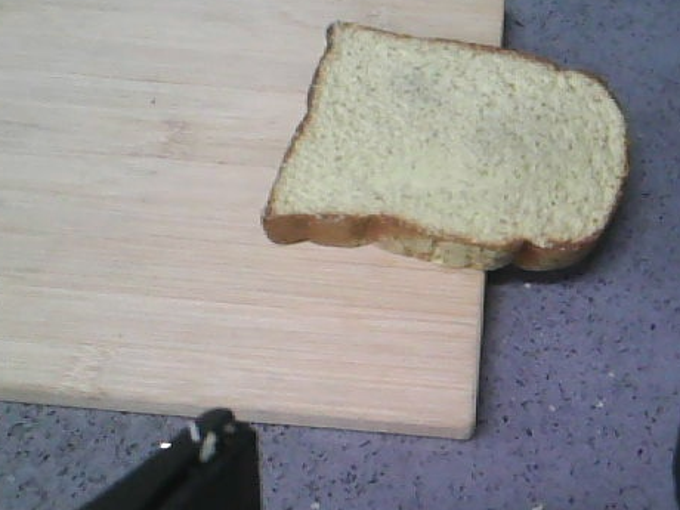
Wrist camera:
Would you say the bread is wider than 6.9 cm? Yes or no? yes
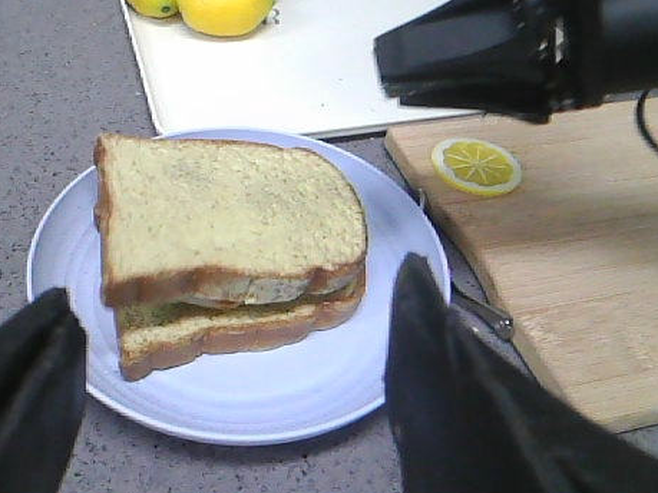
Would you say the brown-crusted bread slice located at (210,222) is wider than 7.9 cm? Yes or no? yes
